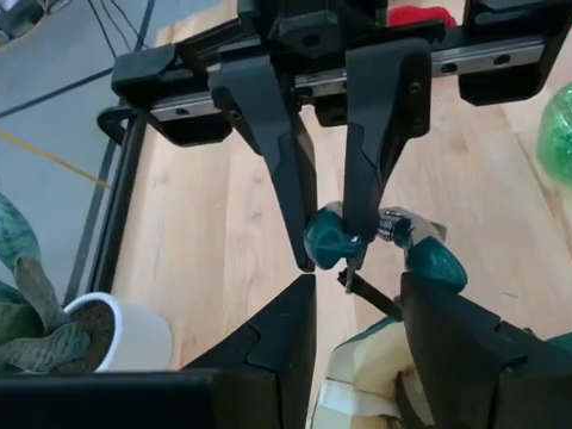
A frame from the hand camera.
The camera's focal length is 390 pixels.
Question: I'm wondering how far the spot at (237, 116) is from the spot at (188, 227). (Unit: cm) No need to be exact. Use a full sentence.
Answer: The actual distance between the spot at (188, 227) and the spot at (237, 116) is close to 34 cm.

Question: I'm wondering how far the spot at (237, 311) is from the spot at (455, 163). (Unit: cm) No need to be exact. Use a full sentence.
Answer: The actual distance between the spot at (455, 163) and the spot at (237, 311) is close to 27 cm.

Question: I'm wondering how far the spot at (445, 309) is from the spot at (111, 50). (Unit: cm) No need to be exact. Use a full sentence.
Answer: The actual distance between the spot at (111, 50) and the spot at (445, 309) is close to 342 cm.

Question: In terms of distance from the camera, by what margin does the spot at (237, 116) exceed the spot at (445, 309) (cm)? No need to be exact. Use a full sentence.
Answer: The spot at (237, 116) is farther from the camera than the spot at (445, 309) by 9 cm.

